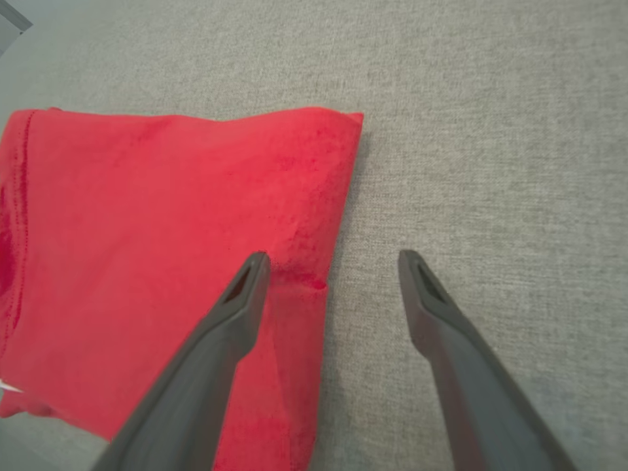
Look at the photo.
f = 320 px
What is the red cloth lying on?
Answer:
The red cloth is lying on a grey, fabric-like surface.
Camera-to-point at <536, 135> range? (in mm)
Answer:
~120 millimetres
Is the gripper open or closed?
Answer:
It is open.
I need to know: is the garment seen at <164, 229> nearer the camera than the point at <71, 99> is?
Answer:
Yep
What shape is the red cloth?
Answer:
The red cloth is roughly a four-sided shape with slightly wavy edges.
